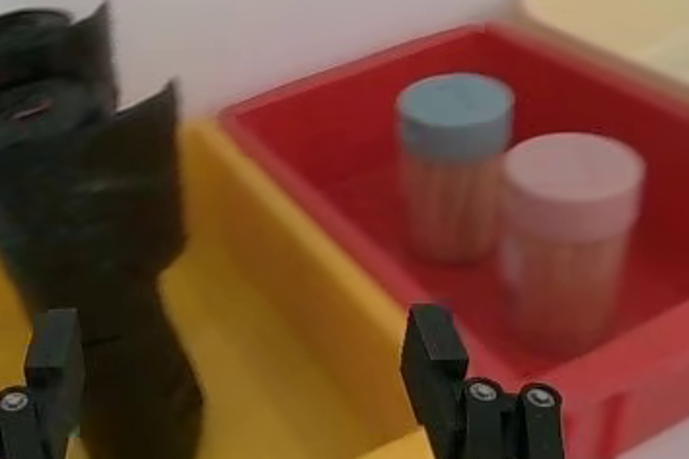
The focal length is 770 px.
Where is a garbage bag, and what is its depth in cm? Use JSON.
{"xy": [98, 300], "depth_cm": 26.6}
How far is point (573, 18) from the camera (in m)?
0.521
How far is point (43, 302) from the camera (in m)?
0.265
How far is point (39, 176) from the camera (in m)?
0.233
